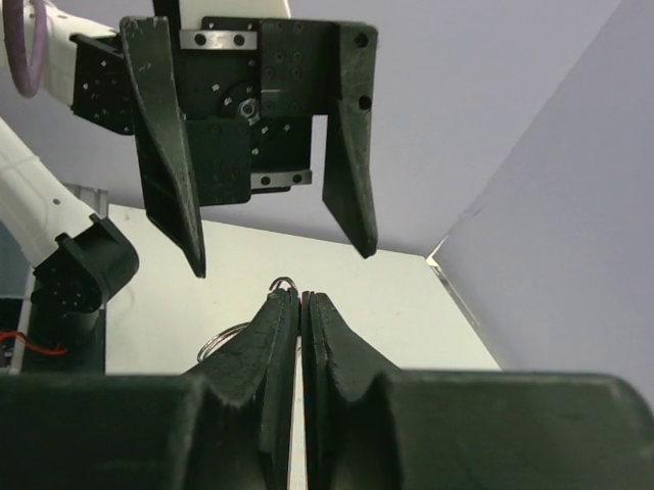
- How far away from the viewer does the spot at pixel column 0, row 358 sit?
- approx. 43.3 cm
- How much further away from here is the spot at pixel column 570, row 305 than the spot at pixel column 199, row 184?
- approx. 56.7 cm
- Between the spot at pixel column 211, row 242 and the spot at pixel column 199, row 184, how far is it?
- approx. 51.9 cm
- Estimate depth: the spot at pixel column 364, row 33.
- approx. 22.7 cm
